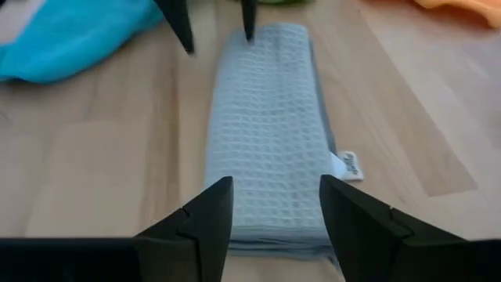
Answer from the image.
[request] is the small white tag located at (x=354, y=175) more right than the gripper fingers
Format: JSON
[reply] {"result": true}
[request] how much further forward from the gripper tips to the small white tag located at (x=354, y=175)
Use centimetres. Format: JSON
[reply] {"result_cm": 8.2}
